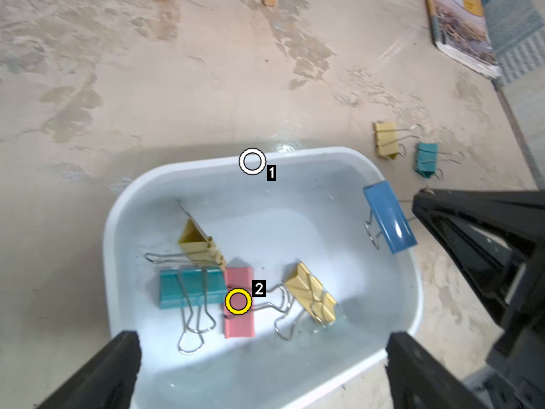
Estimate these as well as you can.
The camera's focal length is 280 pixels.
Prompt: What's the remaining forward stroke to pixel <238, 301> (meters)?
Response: 0.103 m

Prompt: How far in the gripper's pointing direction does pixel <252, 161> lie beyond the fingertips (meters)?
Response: 0.137 m

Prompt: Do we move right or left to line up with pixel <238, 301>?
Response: left

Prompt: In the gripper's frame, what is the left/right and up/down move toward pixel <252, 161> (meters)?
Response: left: 0.011 m / up: 0.008 m

